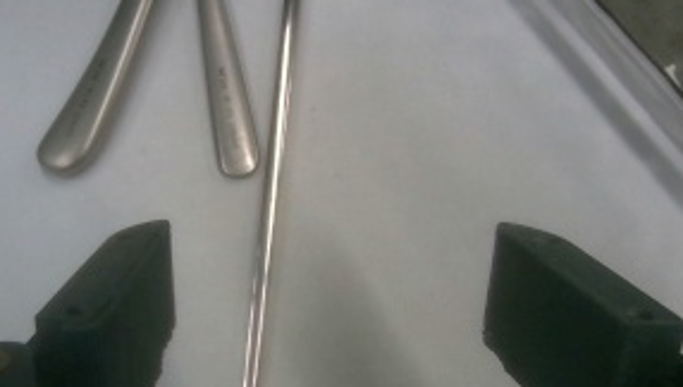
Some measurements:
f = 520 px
Between the point at x=359, y=20 and the point at x=29, y=161, the nearer to the camera turns out to be the point at x=29, y=161.
Between the point at x=65, y=254 and the point at x=471, y=108, the nearer to the camera turns out to be the point at x=65, y=254.
Between the point at x=27, y=304 and the point at x=645, y=17, the nearer to the camera turns out to be the point at x=27, y=304.
The direct distance between the white counter at pixel x=400, y=149 and the point at x=645, y=17 works out to 8.8 cm.
